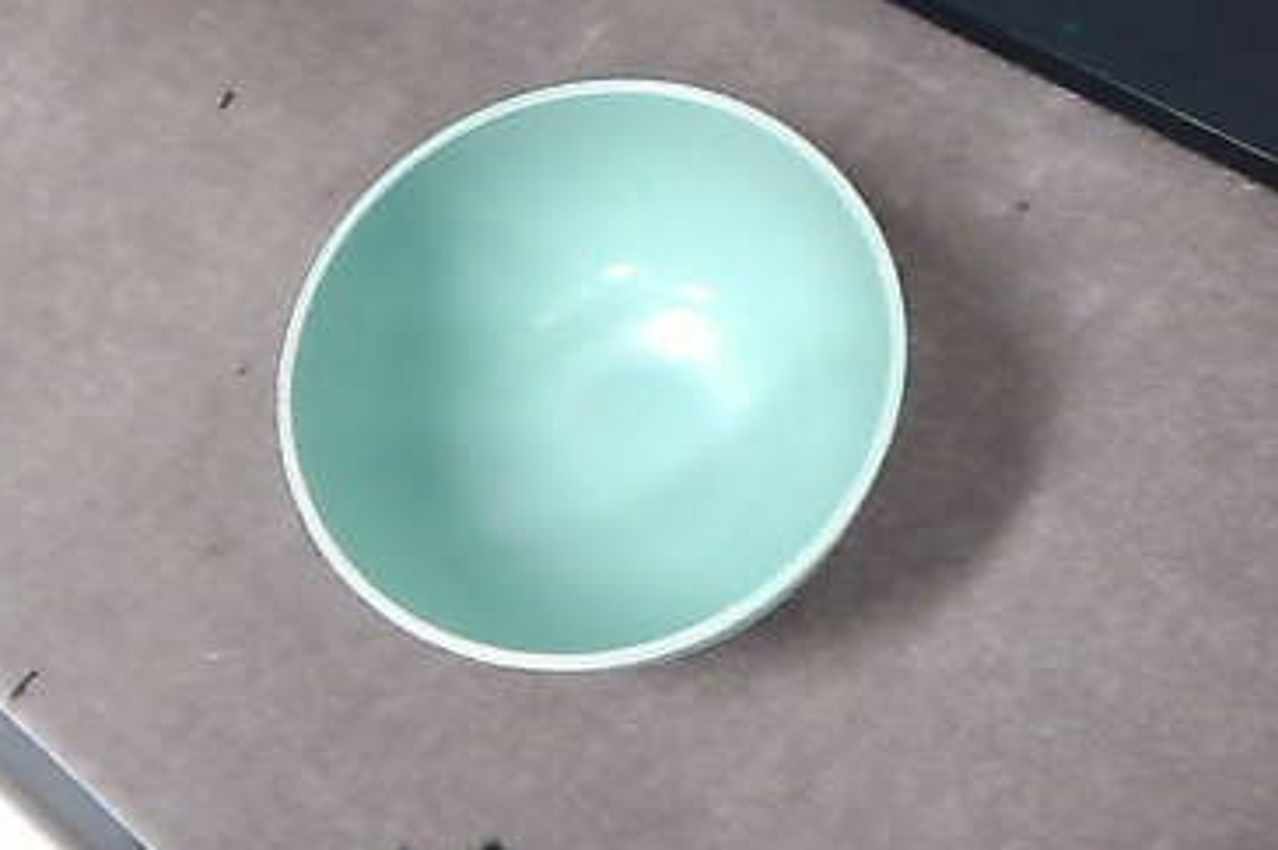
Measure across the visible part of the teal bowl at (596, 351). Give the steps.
Real size ≈ 12.0 cm
Edge pixels: (367, 601), (818, 151)
Size in pixels = √((818 − 367)² + (601 − 151)²) = 637 px
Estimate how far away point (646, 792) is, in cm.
32.6
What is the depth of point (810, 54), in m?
0.366
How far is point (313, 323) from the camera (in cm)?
32.7
